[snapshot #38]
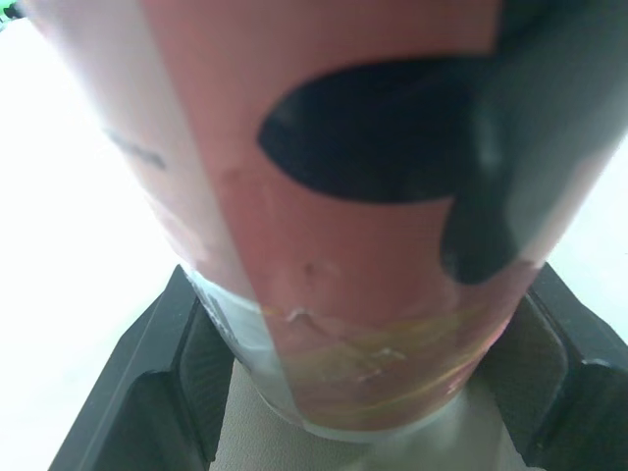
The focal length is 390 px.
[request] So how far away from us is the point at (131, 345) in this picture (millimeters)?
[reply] 61 mm
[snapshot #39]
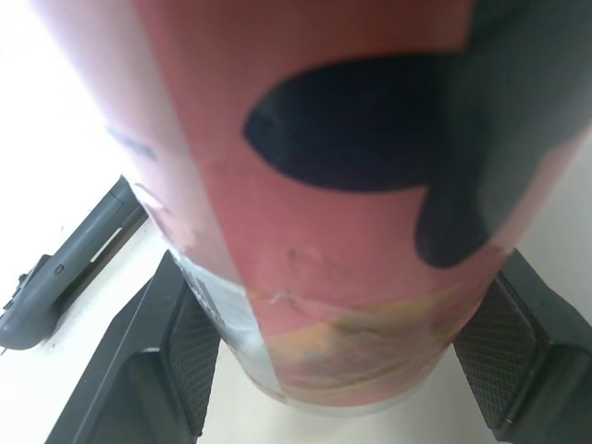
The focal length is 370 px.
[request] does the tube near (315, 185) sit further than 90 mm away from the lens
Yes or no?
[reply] No
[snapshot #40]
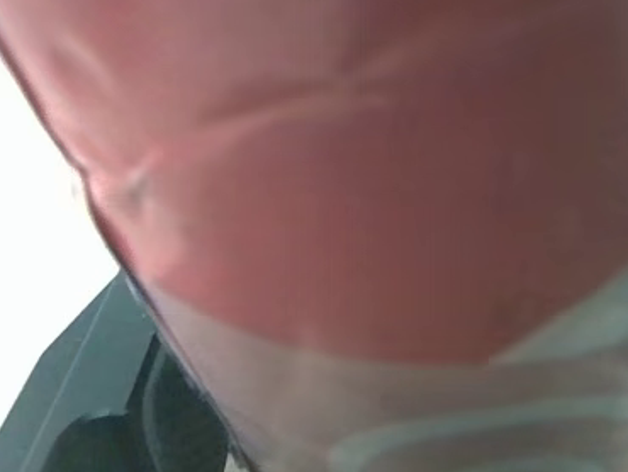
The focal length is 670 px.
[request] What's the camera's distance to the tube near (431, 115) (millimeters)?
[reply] 41 mm
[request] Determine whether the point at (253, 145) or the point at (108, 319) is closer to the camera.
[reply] The point at (253, 145)
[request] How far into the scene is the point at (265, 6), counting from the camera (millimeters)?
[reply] 40 mm
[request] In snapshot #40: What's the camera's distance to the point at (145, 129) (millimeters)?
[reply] 49 mm
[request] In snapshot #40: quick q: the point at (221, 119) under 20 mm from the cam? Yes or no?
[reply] No
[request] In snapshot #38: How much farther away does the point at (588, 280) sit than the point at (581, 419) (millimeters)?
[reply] 39 mm
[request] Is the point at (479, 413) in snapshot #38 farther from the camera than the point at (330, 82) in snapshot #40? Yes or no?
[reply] Yes
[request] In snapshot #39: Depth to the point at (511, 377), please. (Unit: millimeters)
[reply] 62 mm
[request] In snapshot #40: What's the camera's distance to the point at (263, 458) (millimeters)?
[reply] 69 mm
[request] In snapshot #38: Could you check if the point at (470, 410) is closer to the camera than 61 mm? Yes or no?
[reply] No
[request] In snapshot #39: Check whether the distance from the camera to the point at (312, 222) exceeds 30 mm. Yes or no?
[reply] Yes
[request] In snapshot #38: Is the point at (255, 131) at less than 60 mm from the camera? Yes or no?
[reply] Yes
